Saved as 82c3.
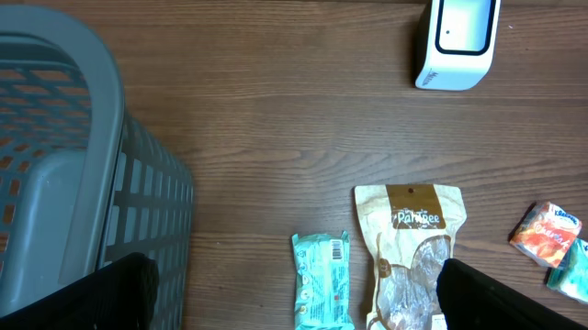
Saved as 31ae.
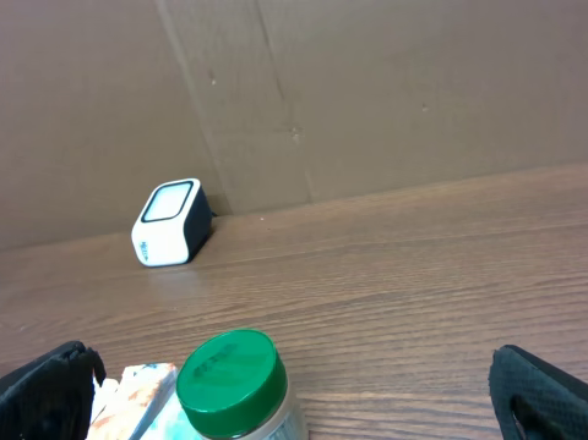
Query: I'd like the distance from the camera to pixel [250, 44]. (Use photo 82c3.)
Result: 47.3 cm or so.
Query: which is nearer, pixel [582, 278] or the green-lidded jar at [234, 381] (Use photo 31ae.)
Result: The green-lidded jar at [234, 381], I think.
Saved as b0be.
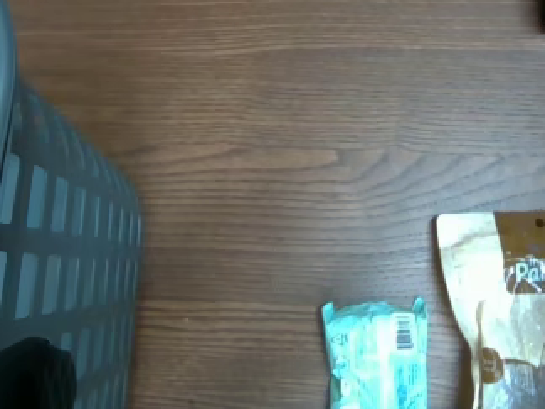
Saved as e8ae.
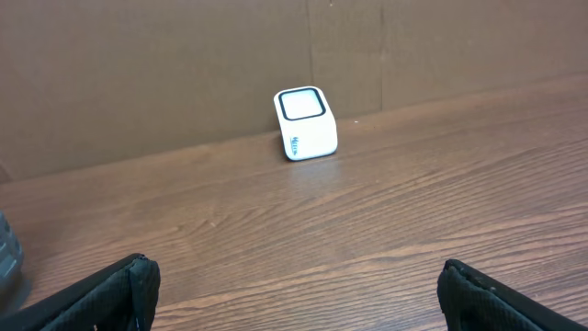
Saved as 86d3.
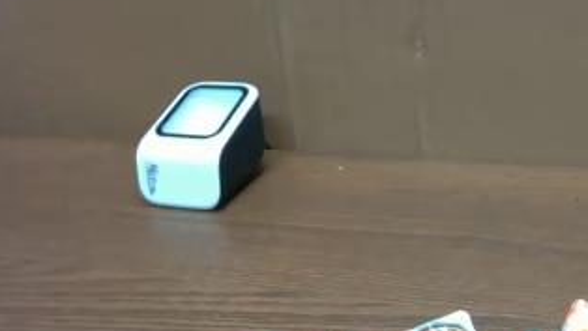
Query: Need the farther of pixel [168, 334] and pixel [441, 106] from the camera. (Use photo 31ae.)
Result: Pixel [441, 106] is further away.
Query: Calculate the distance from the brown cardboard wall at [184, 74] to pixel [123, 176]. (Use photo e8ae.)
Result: They're about 21.8 cm apart.
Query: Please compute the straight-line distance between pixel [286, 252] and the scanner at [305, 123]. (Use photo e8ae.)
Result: That's roughly 22.8 cm.
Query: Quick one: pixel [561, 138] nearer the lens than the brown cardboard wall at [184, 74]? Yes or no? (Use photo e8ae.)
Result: yes
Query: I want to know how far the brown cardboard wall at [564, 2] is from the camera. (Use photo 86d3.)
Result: The camera is 53.4 cm from the brown cardboard wall at [564, 2].
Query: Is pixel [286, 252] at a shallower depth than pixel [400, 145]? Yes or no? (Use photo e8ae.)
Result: yes
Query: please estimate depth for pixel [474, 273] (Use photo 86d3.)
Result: 43.6 cm.
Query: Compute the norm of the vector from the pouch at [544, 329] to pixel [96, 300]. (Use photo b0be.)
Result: Around 29.3 cm.
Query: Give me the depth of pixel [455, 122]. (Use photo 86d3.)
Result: 62.5 cm or so.
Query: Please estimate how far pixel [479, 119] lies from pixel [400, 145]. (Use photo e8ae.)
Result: ~18.2 cm
